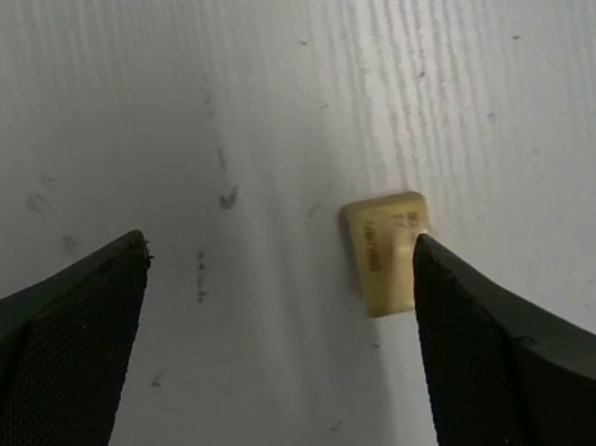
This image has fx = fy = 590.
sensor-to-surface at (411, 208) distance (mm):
171
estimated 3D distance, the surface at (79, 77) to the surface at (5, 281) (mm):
66
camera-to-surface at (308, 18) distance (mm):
165
